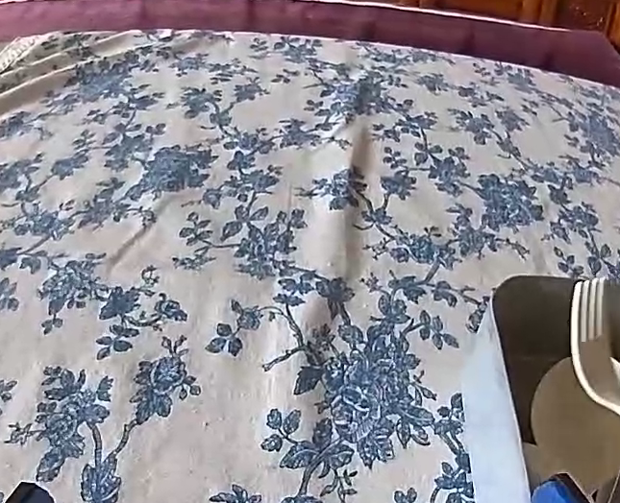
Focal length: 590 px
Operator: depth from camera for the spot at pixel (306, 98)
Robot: 49.1 cm, roughly.
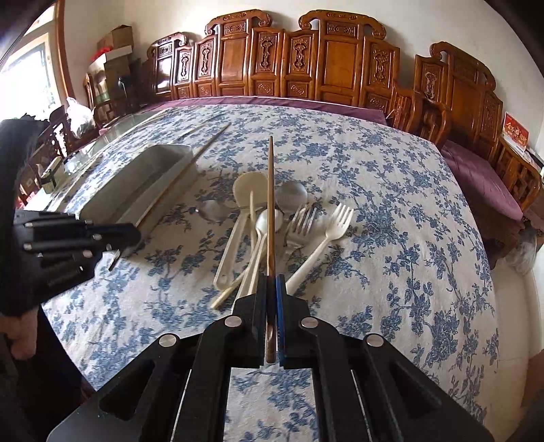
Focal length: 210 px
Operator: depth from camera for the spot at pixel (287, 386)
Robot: 14.4 cm, roughly.
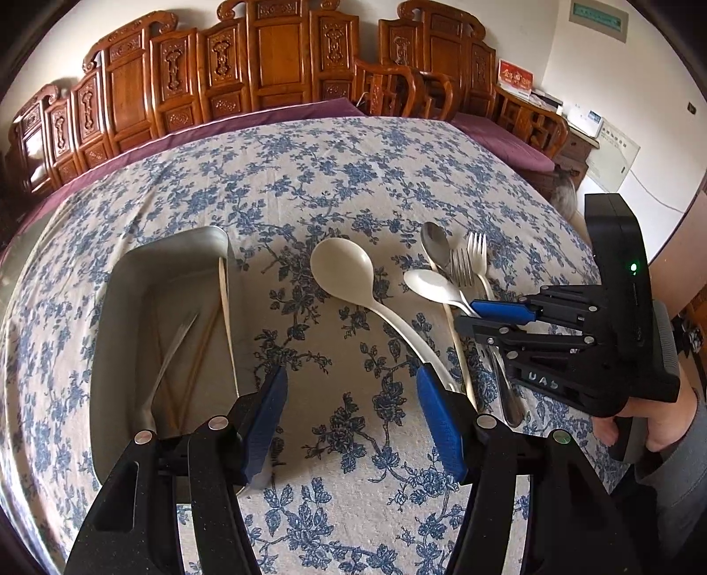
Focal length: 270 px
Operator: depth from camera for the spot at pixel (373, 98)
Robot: 80.5 cm, roughly.
